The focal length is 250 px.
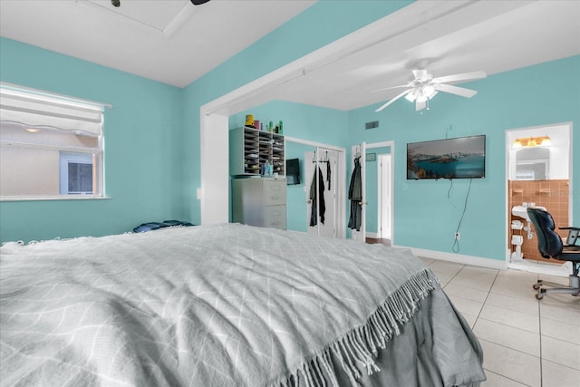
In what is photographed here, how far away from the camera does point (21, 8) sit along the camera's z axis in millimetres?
2010

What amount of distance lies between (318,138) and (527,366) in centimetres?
394

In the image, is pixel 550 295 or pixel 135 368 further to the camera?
pixel 550 295

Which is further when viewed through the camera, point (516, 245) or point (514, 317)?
point (516, 245)

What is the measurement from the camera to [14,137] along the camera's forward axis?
256 cm

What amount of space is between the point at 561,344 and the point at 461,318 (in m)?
1.40

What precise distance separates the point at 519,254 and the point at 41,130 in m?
6.96

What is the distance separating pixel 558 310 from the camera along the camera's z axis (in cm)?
234

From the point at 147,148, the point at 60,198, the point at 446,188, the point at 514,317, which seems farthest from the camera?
the point at 446,188

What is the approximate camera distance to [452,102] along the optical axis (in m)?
3.97

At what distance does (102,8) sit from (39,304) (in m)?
2.41

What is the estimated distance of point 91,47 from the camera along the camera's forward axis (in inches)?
101

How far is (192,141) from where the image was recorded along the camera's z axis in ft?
11.0

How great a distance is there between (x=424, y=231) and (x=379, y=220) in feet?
5.74

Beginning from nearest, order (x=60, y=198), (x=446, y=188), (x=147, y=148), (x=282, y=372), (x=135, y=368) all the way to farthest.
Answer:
(x=135, y=368), (x=282, y=372), (x=60, y=198), (x=147, y=148), (x=446, y=188)

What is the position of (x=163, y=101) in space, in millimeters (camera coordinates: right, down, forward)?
(-1694, -1239, 3400)

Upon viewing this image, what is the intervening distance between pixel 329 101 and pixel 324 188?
5.53 feet

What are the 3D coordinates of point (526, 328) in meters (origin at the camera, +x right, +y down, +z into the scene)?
(1.90, 1.08, 2.03)

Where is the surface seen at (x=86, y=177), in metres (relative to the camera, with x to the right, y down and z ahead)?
(-2.38, -0.19, 2.97)

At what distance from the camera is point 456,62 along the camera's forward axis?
3150mm

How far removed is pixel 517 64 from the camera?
3.34m

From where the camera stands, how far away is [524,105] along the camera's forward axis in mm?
3430

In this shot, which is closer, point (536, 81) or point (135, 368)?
point (135, 368)
